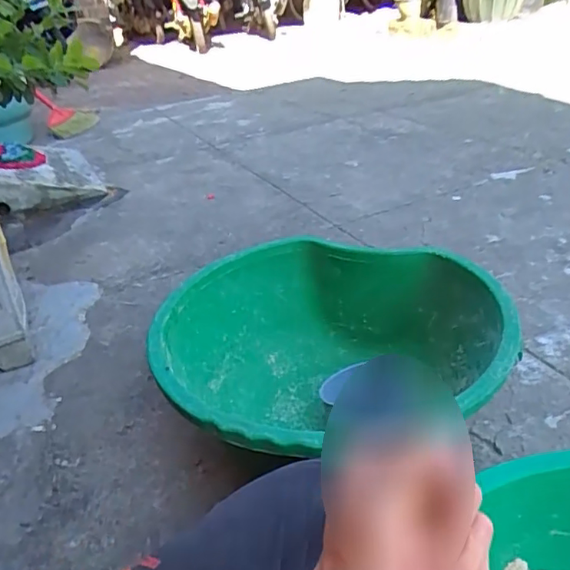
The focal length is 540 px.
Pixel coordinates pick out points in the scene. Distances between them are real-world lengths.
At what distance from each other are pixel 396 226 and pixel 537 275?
15.98 inches

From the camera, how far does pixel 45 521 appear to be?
698 mm

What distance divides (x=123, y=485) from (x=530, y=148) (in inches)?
62.36

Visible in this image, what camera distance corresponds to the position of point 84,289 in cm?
125.5

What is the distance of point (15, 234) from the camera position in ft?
5.221

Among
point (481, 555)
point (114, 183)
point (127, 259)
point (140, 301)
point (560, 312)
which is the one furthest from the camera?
point (114, 183)

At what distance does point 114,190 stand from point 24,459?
121.2 centimetres

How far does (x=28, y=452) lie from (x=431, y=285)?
658 mm

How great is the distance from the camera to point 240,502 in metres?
0.465

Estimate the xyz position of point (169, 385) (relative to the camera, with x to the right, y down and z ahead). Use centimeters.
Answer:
(-13.0, 11.2, 60.2)

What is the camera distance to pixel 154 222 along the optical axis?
1.504 meters

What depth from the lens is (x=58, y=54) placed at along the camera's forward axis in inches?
44.54

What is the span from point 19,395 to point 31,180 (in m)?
1.020

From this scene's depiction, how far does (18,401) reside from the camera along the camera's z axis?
91.1cm

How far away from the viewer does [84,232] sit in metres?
1.556

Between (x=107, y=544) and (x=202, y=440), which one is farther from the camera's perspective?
(x=202, y=440)

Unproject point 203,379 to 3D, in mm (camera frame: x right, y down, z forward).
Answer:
(-120, 139, 788)

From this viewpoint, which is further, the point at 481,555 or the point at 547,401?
the point at 547,401

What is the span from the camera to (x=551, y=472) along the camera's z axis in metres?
0.467

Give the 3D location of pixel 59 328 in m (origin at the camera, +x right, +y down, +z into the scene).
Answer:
(-0.460, 0.089, 1.097)

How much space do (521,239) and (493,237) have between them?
0.059 metres

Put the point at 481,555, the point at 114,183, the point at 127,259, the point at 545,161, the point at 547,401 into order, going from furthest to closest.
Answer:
the point at 114,183 > the point at 545,161 > the point at 127,259 > the point at 547,401 > the point at 481,555

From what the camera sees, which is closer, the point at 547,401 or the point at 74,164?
the point at 547,401
